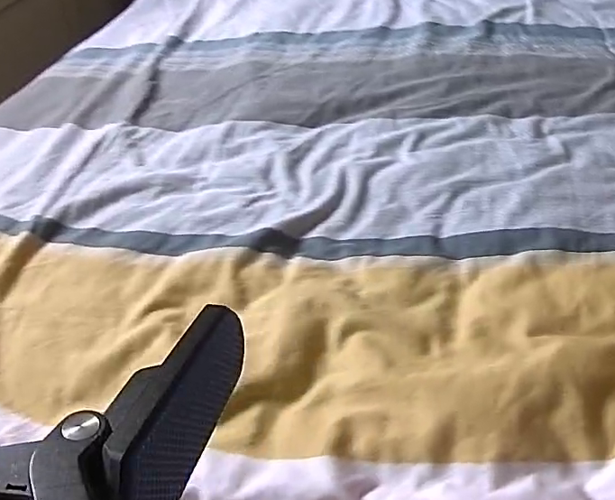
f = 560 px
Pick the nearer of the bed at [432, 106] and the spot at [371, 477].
the spot at [371, 477]
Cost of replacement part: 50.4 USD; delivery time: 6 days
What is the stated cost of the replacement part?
50.4 USD
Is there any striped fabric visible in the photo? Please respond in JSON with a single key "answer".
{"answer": "yes"}
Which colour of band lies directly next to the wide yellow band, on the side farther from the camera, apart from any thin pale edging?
A blue-grey band
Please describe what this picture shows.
The picture shows a wrinkled cover with white, grey, blue-grey and yellow bands spread over a broad surface, with a black gripper finger at the lower left.
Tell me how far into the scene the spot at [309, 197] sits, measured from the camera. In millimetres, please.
approximately 504 millimeters
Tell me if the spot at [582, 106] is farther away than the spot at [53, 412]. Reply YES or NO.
YES
